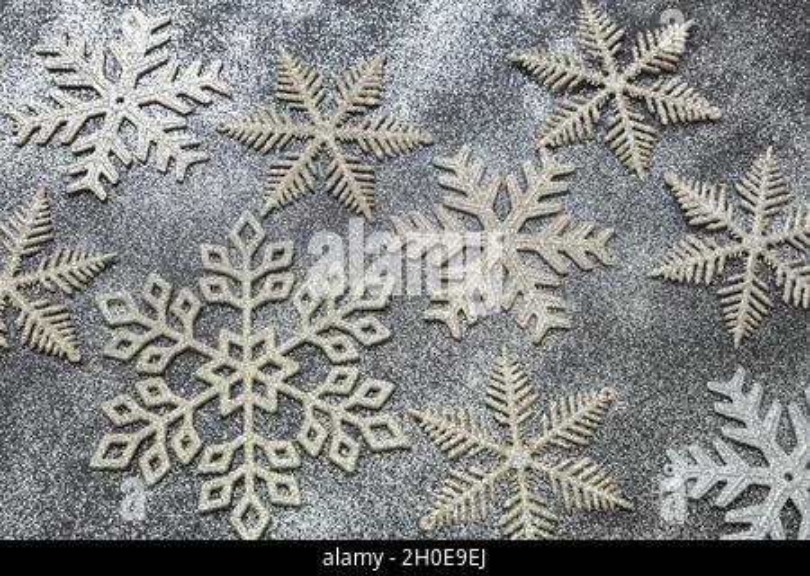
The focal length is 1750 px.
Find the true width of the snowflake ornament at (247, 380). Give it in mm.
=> 130 mm
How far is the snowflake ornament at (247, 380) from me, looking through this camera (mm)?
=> 782 mm
